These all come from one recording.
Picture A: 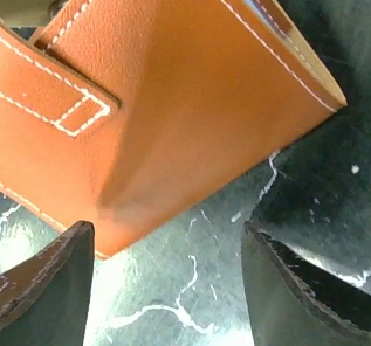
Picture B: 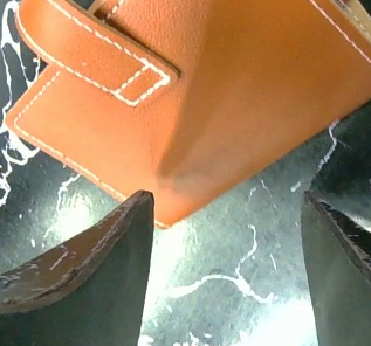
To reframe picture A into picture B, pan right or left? left
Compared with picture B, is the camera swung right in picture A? yes
